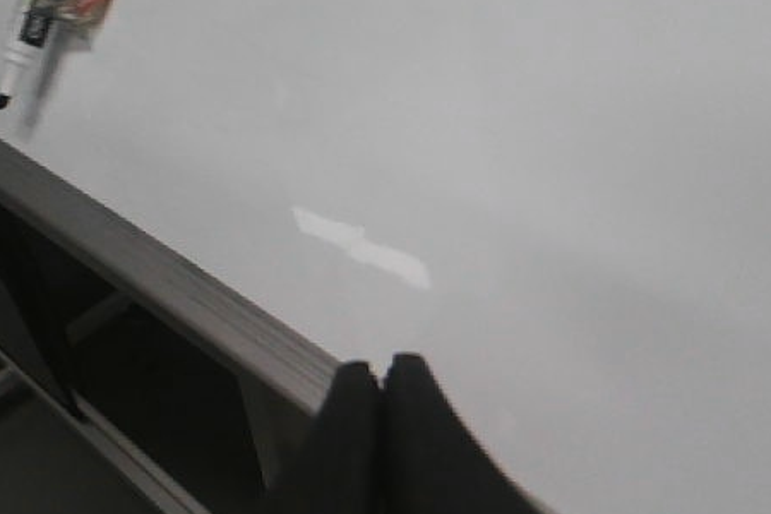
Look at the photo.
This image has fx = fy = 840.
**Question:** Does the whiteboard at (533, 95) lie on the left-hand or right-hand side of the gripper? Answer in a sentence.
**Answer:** With respect to the fingers, the whiteboard at (533, 95) is located on the right.

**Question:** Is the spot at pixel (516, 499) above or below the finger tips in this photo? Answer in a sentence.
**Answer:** The spot at pixel (516, 499) appears below the finger tips in the photo.

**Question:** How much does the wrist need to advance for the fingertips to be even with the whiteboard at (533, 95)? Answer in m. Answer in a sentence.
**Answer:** Ignoring sideways offset, the whiteboard at (533, 95) is ahead of the fingertips along the tool axis by 0.15 meters.

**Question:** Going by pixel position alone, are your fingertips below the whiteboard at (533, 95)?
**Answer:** Yes.

